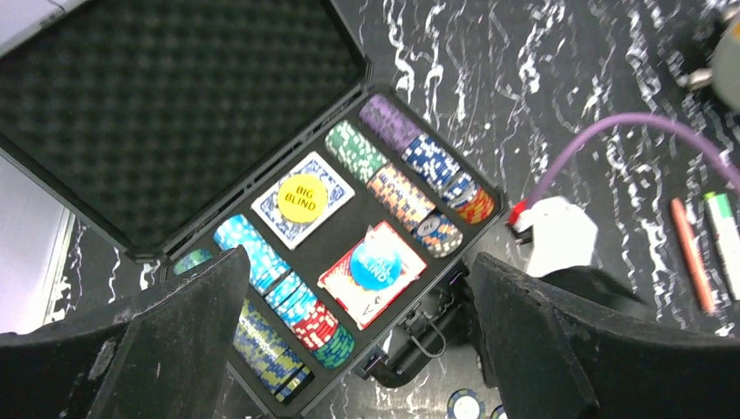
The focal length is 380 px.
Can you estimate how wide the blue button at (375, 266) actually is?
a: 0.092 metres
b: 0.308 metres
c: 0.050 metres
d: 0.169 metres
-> c: 0.050 metres
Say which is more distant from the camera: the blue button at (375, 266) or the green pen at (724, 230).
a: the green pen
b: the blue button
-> a: the green pen
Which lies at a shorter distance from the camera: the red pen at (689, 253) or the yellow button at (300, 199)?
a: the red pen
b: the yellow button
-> b: the yellow button
